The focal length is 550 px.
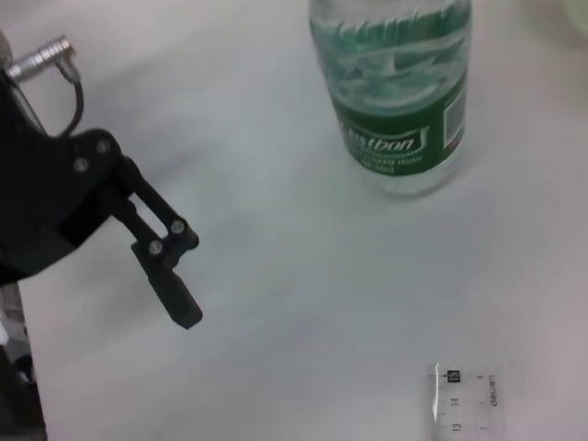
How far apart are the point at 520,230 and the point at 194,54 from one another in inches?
8.89

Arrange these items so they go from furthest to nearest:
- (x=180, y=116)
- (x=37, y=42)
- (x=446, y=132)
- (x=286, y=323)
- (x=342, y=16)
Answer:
(x=37, y=42) > (x=180, y=116) > (x=286, y=323) > (x=446, y=132) > (x=342, y=16)

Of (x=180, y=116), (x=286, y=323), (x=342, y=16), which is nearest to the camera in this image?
(x=342, y=16)

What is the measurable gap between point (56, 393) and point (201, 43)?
0.23 m

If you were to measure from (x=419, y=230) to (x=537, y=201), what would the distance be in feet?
0.19

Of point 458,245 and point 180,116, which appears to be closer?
point 458,245

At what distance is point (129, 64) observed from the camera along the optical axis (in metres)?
0.37

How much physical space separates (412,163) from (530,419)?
0.12 meters

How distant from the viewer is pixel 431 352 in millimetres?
252

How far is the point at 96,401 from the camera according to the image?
10.95 inches

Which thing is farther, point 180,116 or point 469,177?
point 180,116

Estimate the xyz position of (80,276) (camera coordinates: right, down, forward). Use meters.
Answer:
(-0.122, 0.030, 0.310)

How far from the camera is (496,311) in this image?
25.3 centimetres

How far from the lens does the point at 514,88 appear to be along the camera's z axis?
0.30 meters

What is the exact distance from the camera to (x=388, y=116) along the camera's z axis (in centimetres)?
21.8

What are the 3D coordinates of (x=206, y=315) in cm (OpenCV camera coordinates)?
(-4.8, 4.8, 28.3)

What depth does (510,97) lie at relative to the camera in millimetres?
297

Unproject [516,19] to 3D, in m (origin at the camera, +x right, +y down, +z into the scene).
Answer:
(0.122, -0.114, 0.316)

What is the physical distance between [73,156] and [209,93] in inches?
6.94

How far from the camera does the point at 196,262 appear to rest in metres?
0.30

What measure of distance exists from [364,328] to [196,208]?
0.12 meters

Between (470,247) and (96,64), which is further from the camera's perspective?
(96,64)

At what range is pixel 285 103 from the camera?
12.89 inches
